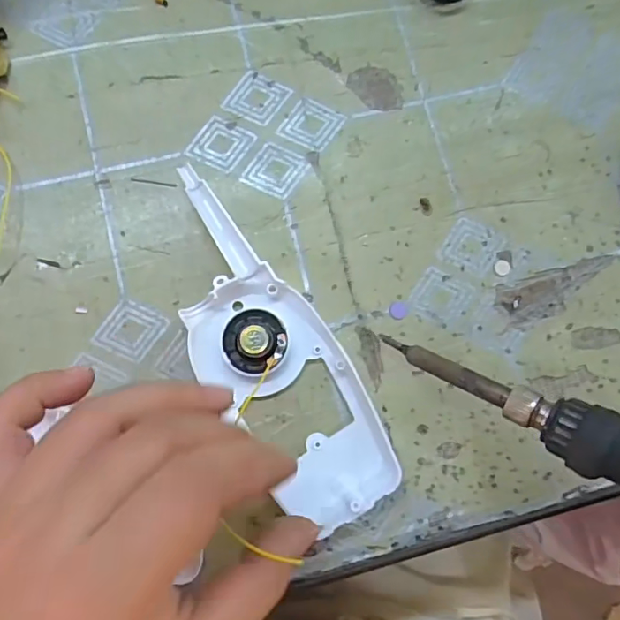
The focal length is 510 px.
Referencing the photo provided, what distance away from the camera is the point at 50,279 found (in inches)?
9.13

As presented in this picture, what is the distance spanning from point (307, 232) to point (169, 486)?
146 millimetres

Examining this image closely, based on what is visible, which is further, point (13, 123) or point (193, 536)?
point (13, 123)

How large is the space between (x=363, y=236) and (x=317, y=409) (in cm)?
8.5

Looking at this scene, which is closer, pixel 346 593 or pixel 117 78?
pixel 117 78

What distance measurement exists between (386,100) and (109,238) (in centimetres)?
15.3

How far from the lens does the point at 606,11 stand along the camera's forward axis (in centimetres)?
27.5

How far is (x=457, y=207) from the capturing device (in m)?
0.251

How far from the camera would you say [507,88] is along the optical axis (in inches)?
10.36

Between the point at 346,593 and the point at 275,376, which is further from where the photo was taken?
the point at 346,593

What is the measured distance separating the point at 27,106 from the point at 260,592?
0.239m

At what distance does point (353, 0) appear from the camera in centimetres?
26.7

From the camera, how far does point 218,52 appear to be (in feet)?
0.837

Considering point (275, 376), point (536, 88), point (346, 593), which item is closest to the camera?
point (275, 376)

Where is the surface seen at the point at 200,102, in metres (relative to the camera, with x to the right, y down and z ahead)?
(-0.054, -0.103, 0.251)

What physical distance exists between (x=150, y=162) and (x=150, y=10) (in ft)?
0.270

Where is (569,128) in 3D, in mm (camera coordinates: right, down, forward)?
(133, -94, 263)

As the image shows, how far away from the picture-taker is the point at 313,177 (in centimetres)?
24.8

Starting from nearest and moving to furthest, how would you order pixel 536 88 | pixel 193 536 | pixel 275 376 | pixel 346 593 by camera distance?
pixel 193 536 → pixel 275 376 → pixel 536 88 → pixel 346 593

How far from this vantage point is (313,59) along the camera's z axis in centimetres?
25.8

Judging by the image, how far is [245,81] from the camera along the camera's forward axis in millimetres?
254

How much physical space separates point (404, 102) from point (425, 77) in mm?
19

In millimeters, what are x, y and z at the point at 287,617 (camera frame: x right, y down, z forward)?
(-14, 186, 309)
